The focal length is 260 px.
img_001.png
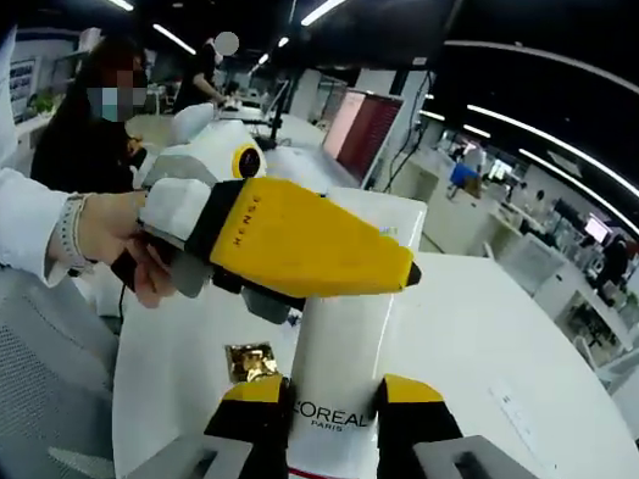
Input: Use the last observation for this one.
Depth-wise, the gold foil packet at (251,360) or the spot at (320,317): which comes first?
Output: The closer one is the spot at (320,317).
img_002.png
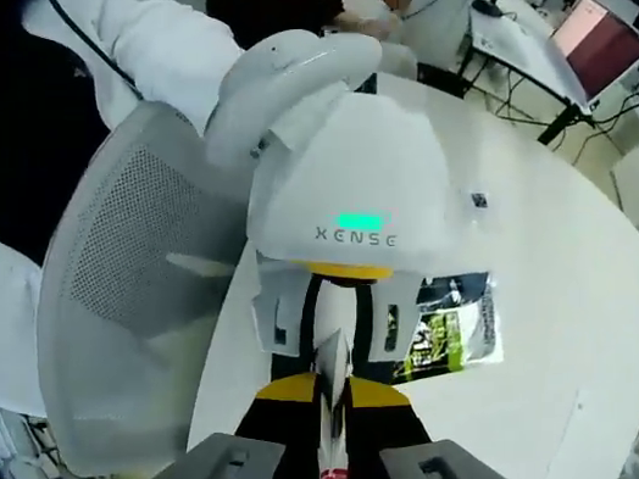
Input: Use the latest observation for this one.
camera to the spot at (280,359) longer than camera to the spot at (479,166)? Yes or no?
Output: No.
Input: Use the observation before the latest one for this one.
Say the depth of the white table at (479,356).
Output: Roughly 408 mm.
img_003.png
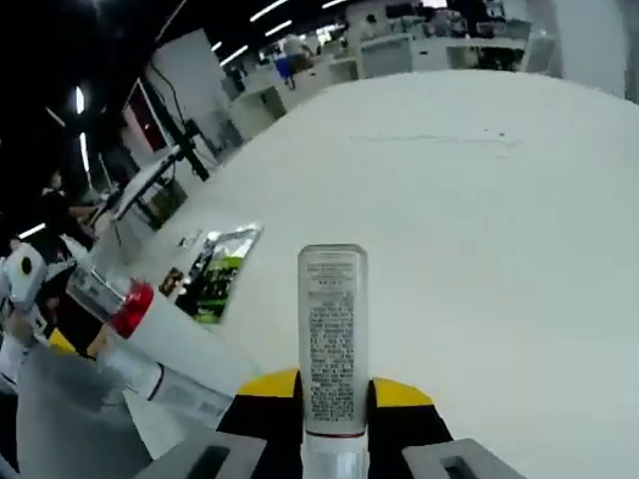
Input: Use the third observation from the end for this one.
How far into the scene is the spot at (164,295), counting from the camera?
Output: That's 145 mm.
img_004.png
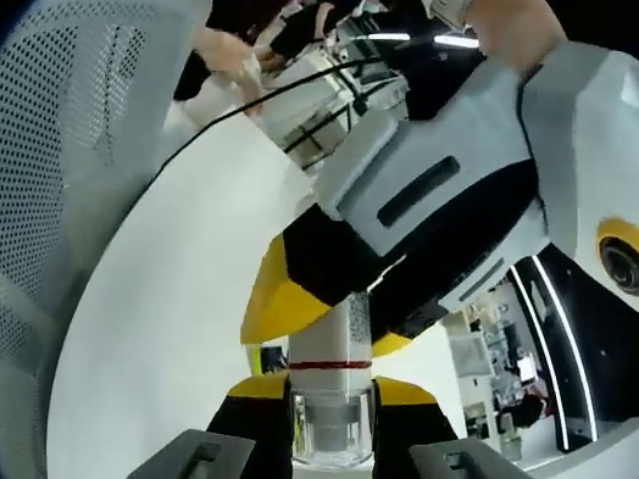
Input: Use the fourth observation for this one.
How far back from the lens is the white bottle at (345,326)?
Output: It's 87 mm away.
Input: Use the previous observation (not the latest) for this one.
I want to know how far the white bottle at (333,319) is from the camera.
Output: Somewhere near 97 mm.
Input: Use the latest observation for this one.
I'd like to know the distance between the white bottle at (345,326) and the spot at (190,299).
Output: roughly 164 mm
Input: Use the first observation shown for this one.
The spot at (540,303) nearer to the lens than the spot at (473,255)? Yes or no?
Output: Yes.
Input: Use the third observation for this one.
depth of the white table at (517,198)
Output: 214 mm.
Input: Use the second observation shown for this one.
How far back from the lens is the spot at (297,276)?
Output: It's about 127 mm away.
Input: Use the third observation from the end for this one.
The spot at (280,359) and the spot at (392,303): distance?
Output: Roughly 68 mm.
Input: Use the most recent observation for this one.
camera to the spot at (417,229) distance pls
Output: About 70 mm.
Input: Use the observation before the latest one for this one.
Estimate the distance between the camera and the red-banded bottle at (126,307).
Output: The red-banded bottle at (126,307) sits about 113 mm away.
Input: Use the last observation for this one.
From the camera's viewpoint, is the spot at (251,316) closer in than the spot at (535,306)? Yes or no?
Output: Yes.
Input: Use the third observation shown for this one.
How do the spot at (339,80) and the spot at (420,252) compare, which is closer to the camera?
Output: The spot at (420,252) is closest.
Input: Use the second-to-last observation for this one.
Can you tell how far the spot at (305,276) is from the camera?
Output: The depth is 100 mm.
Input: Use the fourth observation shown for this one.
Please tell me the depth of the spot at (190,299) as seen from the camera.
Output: Estimated at 198 mm.
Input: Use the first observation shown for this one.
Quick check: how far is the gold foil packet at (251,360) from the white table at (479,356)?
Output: I'd say 433 mm.
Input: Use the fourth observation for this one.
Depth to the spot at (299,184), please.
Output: I'd say 473 mm.
